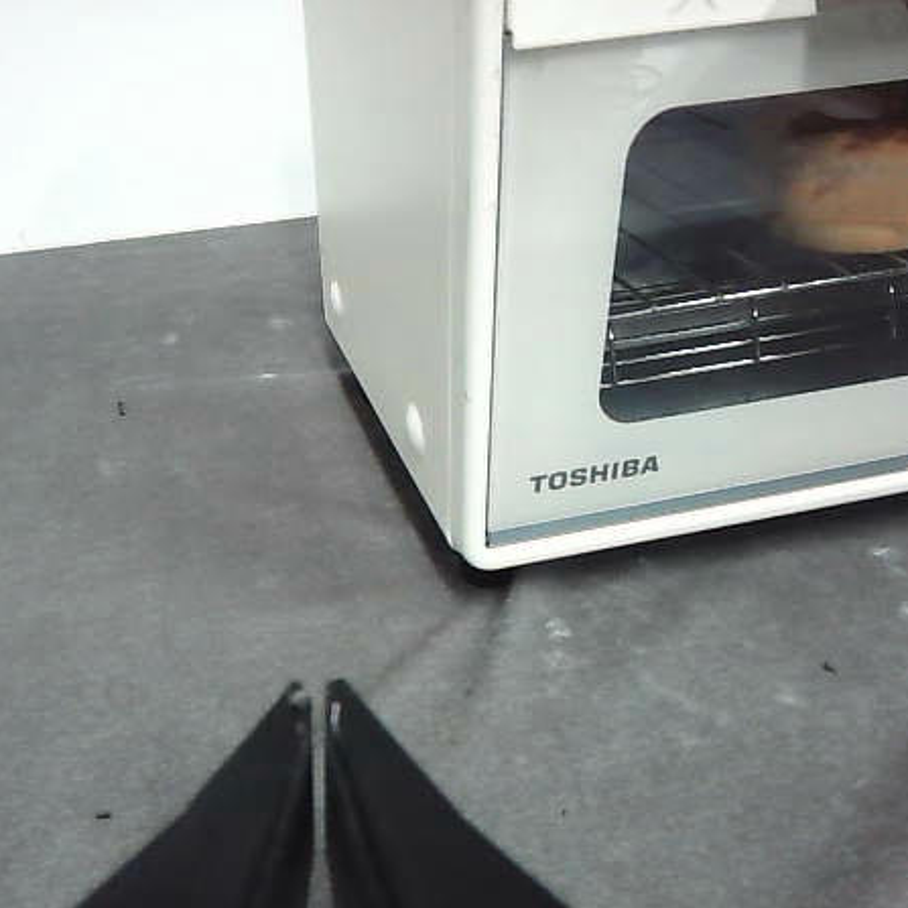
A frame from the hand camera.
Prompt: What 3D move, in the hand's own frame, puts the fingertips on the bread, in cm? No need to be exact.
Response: 17 right, 5 up and 17 forward

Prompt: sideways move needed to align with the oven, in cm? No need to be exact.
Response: 7 right

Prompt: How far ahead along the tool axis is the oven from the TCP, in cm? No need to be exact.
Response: 13

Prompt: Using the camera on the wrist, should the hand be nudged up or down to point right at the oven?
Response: up

